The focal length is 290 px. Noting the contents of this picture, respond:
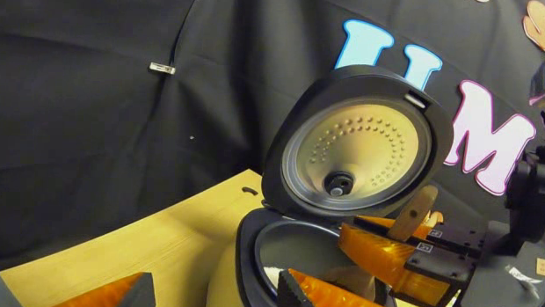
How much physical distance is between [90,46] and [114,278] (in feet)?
2.072

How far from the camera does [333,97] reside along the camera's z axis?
300 mm

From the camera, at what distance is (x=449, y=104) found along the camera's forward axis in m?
0.756

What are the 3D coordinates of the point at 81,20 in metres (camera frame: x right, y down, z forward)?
(-0.450, -0.377, 0.495)

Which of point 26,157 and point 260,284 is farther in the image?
point 26,157

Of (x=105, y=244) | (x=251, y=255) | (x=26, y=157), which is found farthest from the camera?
(x=26, y=157)

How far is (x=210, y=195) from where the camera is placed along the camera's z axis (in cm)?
67.8

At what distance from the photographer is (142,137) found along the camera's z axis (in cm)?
93.9

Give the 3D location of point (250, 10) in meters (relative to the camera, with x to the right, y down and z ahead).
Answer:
(-0.056, -0.567, 0.870)

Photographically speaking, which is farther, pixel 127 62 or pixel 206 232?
pixel 127 62

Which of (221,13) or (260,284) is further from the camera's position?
(221,13)

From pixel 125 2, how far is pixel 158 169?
67.5 cm

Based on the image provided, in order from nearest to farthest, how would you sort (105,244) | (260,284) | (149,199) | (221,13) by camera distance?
(260,284) → (105,244) → (221,13) → (149,199)

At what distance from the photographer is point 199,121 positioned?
0.966 m

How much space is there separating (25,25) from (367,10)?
3.193 feet

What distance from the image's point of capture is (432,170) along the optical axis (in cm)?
35.6

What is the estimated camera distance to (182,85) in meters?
0.935

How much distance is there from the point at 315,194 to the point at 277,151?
0.353ft

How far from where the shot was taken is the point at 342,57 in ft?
2.735

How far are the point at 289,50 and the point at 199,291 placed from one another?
812 mm

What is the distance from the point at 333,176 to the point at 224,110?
634 millimetres

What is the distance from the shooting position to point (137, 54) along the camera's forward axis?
737 millimetres

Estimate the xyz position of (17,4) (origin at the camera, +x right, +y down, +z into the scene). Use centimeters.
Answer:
(-50.5, -36.0, 31.3)
